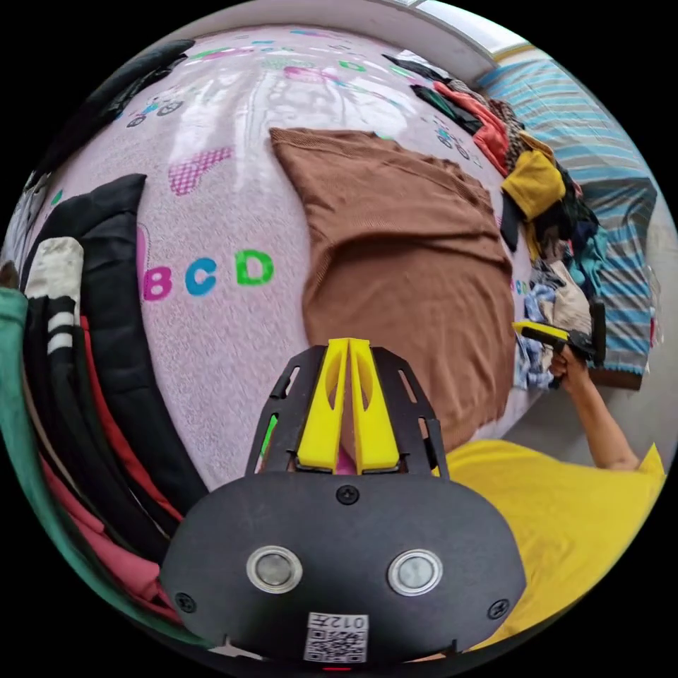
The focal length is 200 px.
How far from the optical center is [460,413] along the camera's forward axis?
300 millimetres

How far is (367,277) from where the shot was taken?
0.744 ft

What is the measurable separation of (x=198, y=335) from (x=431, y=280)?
30.5cm

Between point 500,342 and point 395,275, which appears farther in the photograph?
point 500,342

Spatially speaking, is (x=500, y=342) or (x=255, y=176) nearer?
(x=255, y=176)

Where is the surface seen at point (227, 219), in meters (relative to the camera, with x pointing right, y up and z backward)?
(-0.125, 0.136, -0.169)

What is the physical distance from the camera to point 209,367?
0.176 meters

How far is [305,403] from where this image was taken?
0.082m

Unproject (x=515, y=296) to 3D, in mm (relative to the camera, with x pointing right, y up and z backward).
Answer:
(458, 128, -396)

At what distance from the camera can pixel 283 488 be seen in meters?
0.048

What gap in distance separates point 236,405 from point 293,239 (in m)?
0.187

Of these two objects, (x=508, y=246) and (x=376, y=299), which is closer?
(x=376, y=299)

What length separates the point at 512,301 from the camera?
36.3 centimetres

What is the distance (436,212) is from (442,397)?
296mm

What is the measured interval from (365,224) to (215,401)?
0.261 m

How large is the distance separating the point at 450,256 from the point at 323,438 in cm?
33.7

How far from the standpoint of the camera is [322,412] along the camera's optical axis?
7.8cm

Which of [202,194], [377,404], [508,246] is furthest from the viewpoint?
[508,246]

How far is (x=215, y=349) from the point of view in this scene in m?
0.177

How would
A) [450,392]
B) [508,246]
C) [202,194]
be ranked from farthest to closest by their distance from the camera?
[508,246], [450,392], [202,194]

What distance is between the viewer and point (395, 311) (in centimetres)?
24.5

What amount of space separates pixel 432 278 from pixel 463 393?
203 mm

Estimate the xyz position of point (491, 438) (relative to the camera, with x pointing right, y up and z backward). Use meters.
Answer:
(0.381, -0.235, -0.386)
